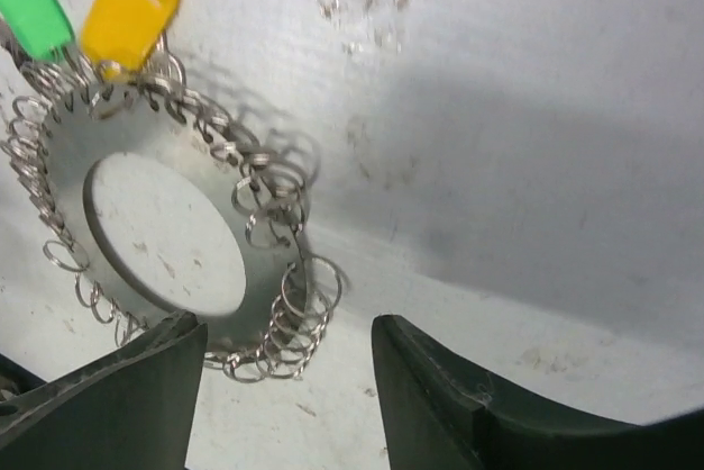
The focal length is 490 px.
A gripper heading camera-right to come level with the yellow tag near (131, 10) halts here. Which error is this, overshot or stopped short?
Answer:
overshot
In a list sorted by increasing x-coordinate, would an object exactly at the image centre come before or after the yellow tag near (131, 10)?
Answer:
after
